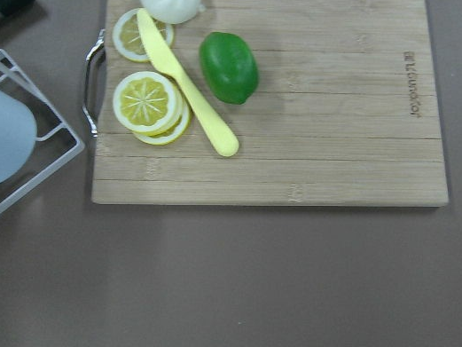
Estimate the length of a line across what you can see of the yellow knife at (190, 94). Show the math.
Physical size ≈ 16.9 cm
Edge pixels: (136, 19), (233, 155)
Size in the image = √((233 − 136)² + (155 − 19)²) = 167 px
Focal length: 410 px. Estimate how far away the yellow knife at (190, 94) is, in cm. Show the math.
Depth = focal length × physical size / size in the image = 410 × 16.9 / 167 = 41.5 cm
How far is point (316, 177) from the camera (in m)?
0.39
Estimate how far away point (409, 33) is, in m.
0.43
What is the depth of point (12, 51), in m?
0.42
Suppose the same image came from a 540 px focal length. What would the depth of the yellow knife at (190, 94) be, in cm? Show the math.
Depth = focal length × physical size / size in the image = 540 × 16.9 / 167 = 54.6 cm
